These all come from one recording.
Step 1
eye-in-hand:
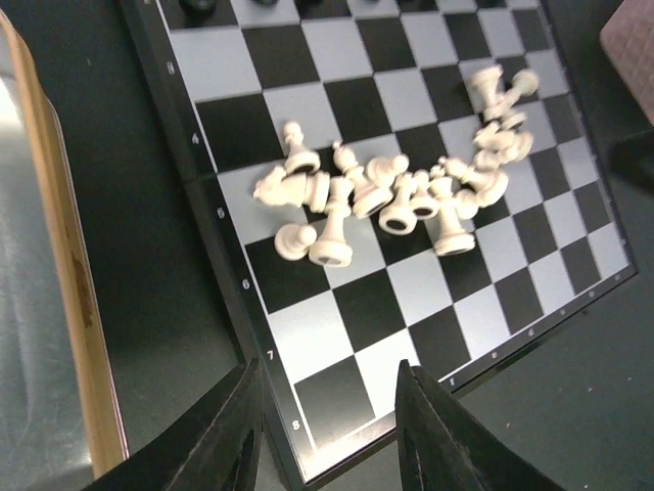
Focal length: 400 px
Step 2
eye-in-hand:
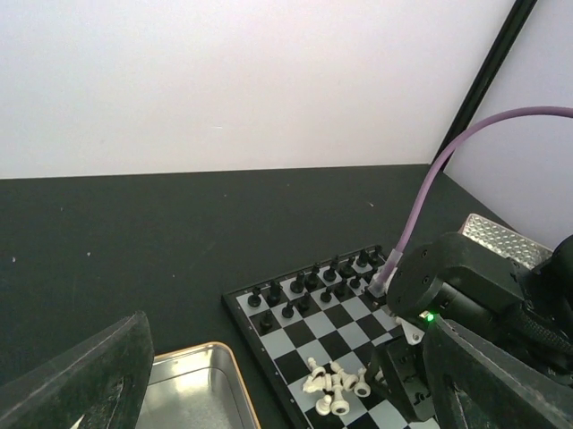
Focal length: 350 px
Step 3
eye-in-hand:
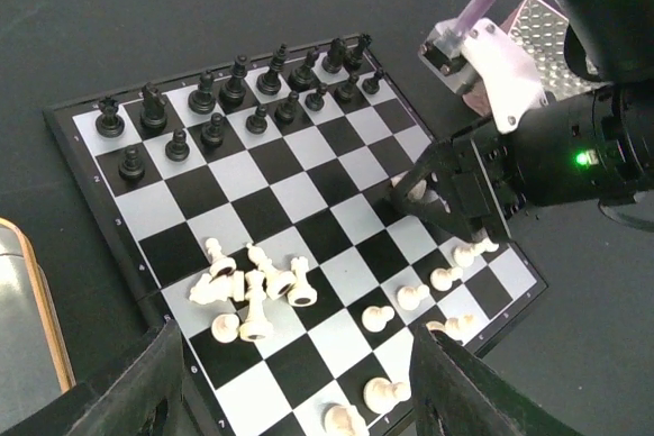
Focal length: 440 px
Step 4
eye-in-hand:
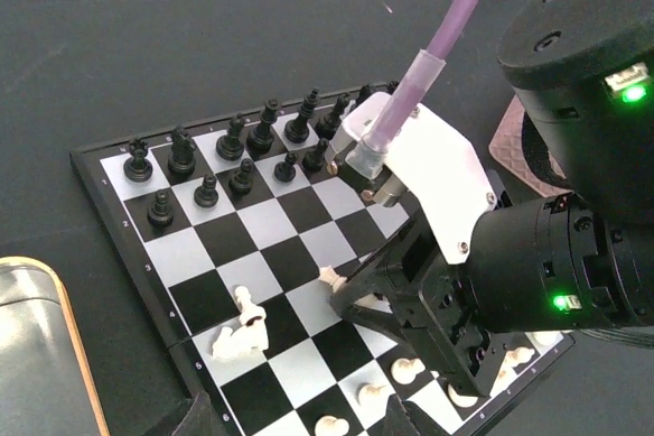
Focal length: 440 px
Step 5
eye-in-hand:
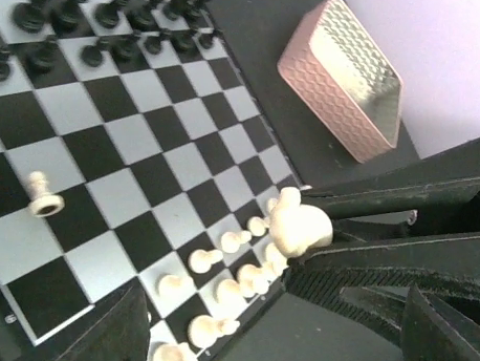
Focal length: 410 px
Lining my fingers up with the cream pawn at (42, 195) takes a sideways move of 12.6 centimetres to the left.
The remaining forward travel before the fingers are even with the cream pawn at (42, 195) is 11.7 centimetres.
